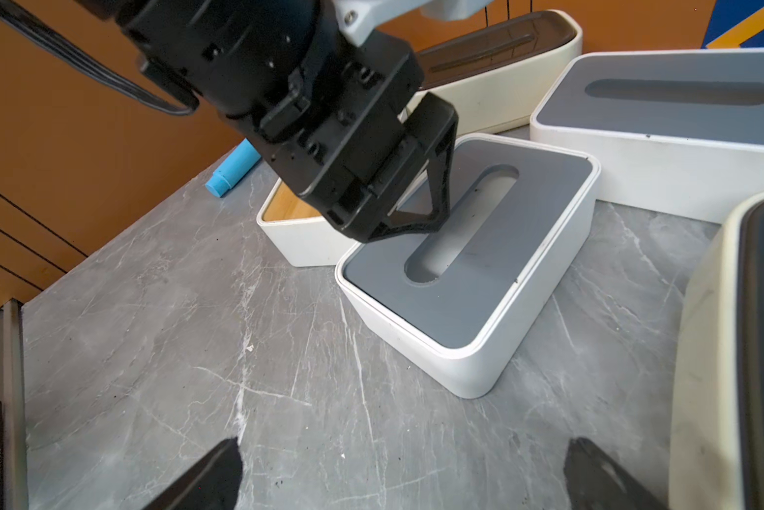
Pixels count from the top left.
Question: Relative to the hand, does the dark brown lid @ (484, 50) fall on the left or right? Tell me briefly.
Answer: Looks like right.

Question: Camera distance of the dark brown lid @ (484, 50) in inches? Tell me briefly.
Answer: About 14.9 inches.

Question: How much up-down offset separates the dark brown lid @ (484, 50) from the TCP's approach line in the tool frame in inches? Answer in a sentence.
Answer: Go 5.0 inches up.

